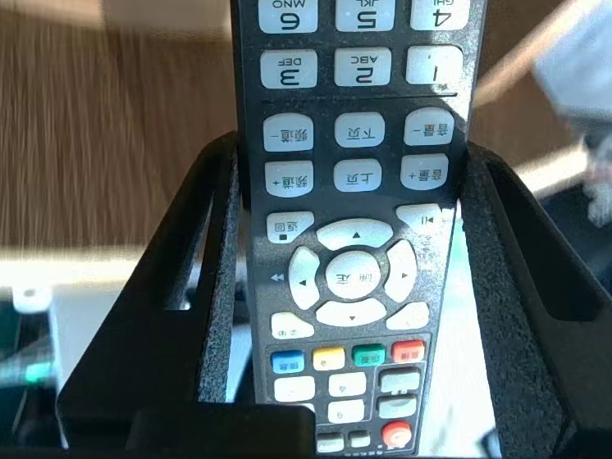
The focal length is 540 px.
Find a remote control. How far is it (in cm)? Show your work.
Location: (358, 82)
Endpoints: (241, 162), (463, 162)
Apparent size = 463 - 241 = 222 px
Actual size ≈ 5.2 cm
Distance from the camera = focal length · actual size / apparent size = 540 · 5.2 / 222 = 12.6 cm
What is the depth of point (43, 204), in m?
0.163
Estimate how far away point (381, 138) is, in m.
0.122
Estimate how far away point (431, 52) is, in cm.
11.6
